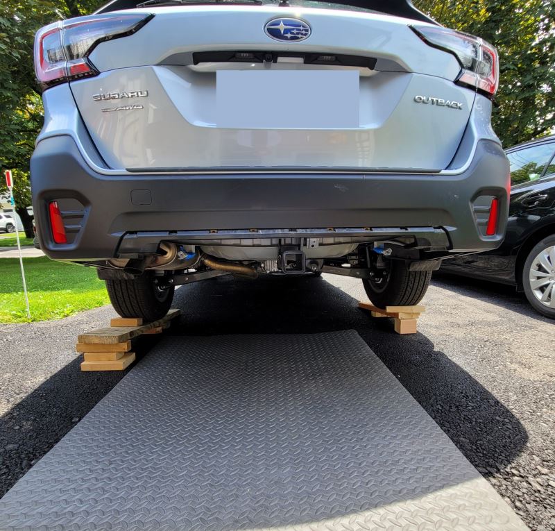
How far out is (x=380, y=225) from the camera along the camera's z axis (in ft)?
4.13

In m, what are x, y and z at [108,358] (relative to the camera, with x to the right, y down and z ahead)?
(-0.96, 0.53, 1.91)

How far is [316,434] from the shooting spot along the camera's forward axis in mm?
1277

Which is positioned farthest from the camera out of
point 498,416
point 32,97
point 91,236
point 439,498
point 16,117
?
point 32,97

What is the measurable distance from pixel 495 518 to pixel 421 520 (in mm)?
205

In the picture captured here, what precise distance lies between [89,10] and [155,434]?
12.4m

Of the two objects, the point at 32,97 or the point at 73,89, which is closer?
the point at 73,89

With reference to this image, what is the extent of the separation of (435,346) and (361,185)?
1.51 m

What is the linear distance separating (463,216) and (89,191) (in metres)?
1.35

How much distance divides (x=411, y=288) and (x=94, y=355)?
1.98 meters

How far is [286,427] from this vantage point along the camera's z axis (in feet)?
4.33

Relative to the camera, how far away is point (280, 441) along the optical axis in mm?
1247

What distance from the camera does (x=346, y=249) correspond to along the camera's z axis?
163 centimetres

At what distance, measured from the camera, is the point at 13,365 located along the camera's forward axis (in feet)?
6.73

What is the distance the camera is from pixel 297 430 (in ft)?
4.29

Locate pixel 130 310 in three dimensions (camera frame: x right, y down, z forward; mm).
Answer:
(-936, 286, 2141)

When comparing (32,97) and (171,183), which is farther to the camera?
(32,97)

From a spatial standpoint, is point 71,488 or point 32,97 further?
point 32,97

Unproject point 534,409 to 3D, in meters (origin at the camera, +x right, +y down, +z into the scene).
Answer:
(1.13, 0.63, 1.48)

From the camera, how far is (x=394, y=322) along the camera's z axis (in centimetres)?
252

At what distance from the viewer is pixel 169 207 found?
1169 millimetres

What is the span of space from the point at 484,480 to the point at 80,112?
182 cm

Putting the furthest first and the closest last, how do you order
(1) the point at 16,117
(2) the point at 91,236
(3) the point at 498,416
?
(1) the point at 16,117
(3) the point at 498,416
(2) the point at 91,236
